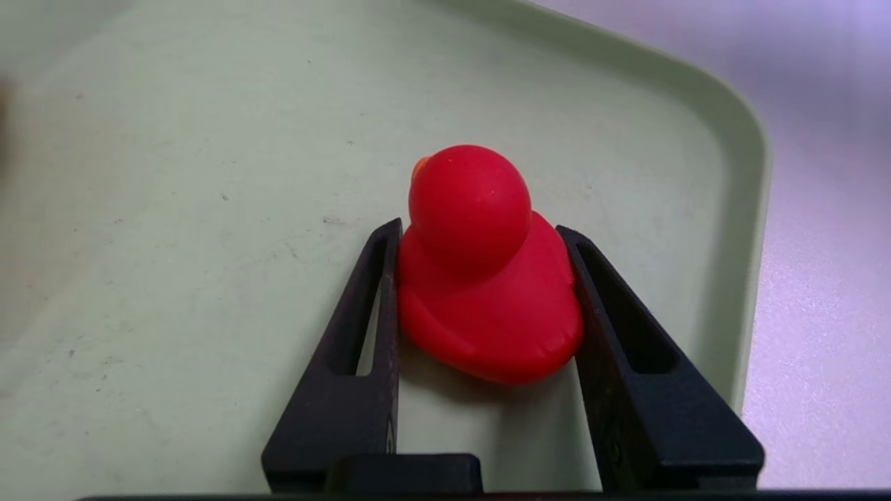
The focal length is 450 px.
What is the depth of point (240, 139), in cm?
14.1
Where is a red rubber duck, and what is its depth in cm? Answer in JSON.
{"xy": [487, 279], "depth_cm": 10.5}
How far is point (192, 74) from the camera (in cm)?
15.2
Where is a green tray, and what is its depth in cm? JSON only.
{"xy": [174, 208], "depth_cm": 12.8}
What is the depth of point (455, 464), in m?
0.07
